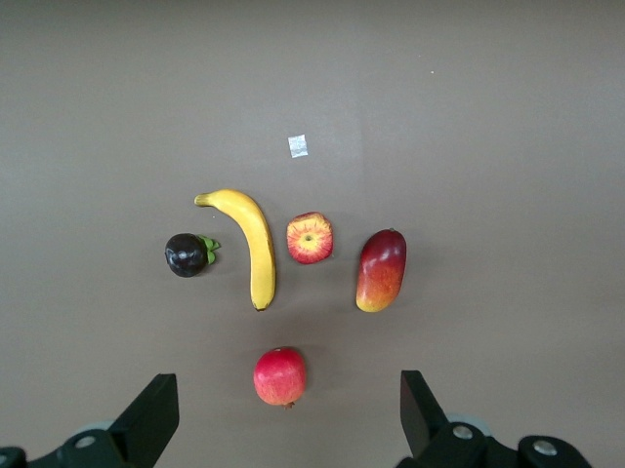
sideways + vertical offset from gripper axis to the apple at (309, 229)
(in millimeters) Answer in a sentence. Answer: The gripper should go 1 millimetre right and 44 millimetres up.
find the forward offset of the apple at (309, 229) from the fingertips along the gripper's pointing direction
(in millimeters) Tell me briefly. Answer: About 342 millimetres, forward only.
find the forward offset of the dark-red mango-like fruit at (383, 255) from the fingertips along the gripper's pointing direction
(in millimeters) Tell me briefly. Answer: About 349 millimetres, forward only.
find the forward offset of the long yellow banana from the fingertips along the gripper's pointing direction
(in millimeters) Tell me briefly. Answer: About 372 millimetres, forward only.
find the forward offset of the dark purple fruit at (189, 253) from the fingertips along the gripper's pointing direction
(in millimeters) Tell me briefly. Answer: About 355 millimetres, forward only.
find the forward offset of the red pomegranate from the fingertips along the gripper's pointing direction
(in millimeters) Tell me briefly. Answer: About 355 millimetres, forward only.
